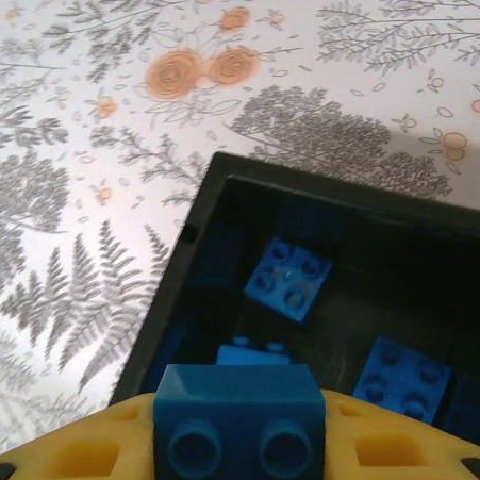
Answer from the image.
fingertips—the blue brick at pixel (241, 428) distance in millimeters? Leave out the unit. 23
